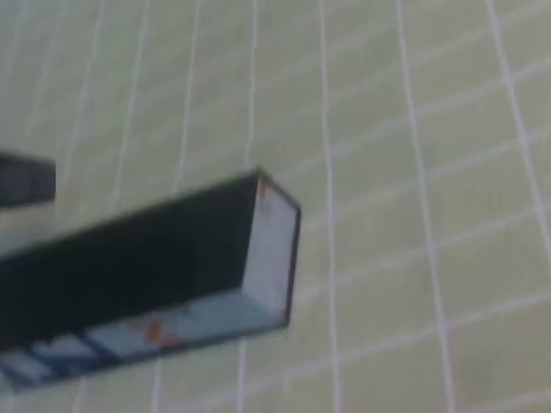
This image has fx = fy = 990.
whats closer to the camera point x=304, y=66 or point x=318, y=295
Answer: Point x=318, y=295.
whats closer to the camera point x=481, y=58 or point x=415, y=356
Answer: Point x=415, y=356.
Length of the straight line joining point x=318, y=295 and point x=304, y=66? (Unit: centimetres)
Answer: 15.8 cm.
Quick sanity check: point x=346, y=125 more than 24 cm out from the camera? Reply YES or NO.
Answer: YES.
